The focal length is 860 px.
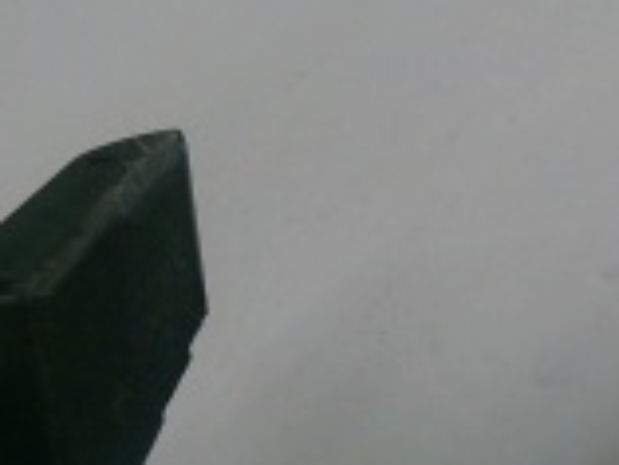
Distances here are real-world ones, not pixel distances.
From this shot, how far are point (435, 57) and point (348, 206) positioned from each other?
0.046 metres

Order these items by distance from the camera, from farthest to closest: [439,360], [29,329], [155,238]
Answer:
[439,360], [155,238], [29,329]

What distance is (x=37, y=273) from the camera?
0.079 metres

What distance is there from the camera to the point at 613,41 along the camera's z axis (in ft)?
0.611

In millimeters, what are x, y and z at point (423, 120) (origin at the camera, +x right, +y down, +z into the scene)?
(26, -26, 194)

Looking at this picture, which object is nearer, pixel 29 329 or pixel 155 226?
pixel 29 329

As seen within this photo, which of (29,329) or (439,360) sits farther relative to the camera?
(439,360)

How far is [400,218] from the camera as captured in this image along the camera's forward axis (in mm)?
180

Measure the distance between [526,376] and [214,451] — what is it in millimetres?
60

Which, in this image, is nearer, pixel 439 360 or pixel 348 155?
pixel 439 360

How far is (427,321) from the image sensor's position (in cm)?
16.3

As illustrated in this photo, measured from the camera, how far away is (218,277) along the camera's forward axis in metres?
0.189

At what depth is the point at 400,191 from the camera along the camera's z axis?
0.184 meters

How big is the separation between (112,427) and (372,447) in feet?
0.243

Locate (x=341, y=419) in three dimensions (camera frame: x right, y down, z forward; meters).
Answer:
(0.006, 0.034, 0.158)

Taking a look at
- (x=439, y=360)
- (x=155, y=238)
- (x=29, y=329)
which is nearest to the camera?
(x=29, y=329)

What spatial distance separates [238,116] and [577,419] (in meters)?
0.115

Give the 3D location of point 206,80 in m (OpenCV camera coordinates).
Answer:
(-0.025, -0.039, 0.229)

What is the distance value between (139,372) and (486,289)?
0.086 metres

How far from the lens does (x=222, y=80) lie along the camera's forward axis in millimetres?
227

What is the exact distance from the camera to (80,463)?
8.2 cm

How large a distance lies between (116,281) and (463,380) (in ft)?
0.269

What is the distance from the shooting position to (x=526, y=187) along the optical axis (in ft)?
0.567
